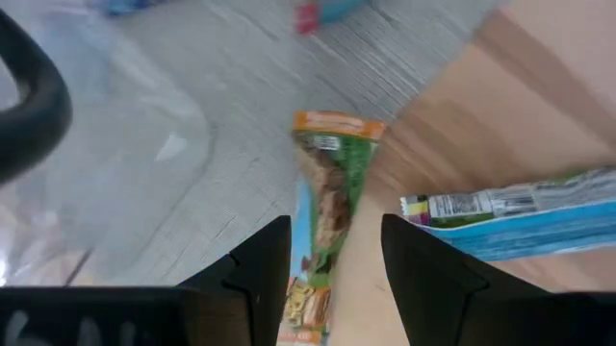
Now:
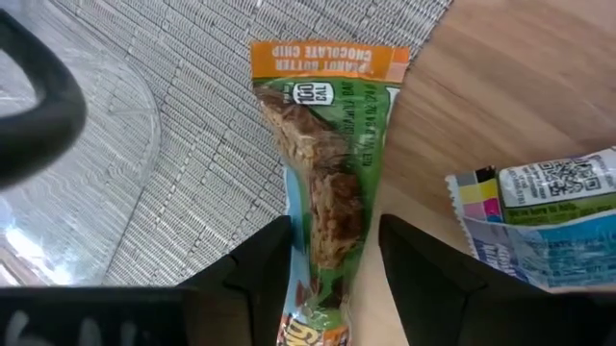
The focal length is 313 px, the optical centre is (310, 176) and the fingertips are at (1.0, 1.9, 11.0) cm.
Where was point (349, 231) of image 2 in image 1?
[340, 225]
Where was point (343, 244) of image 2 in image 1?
[335, 233]
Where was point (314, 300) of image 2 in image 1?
[314, 267]
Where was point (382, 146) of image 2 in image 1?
[364, 176]
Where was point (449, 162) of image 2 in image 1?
[403, 189]
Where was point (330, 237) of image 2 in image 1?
[328, 229]
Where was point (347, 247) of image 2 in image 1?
[338, 235]
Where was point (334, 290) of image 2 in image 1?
[327, 261]
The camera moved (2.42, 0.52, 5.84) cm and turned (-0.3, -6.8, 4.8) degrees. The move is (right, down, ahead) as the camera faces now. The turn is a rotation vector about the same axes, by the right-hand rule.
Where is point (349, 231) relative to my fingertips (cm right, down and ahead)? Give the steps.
Same point in image 1: (340, 225)
Lens distortion: small
With the camera's turn undone = (340, 225) rotated by (0.3, 6.8, -4.8) degrees = (382, 220)
Parallax in x = 382 - 349 = 33 px
Pixels from centre = 382 - 310 = 72 px
Depth = (focal length * move right - pixels from centre * move ahead) / parallax = (313 * 2.42 - 72 * 5.84) / 33 = (757.46 - 420.48) / 33 = 336.98 / 33 = 10.2 cm
Right of the camera = (x - centre x) * depth / focal length = (349 - 310) * 10.2 / 313 = 1.3 cm
Down from the camera = (y - centre y) * depth / focal length = (231 - 176) * 10.2 / 313 = 1.8 cm
Offset = (right, down, depth) - fingertips = (1.3, 1.8, 10.2) - (1.0, 1.9, 11.0) = (0.3, -0.1, -0.8) cm
Between the fingers? yes
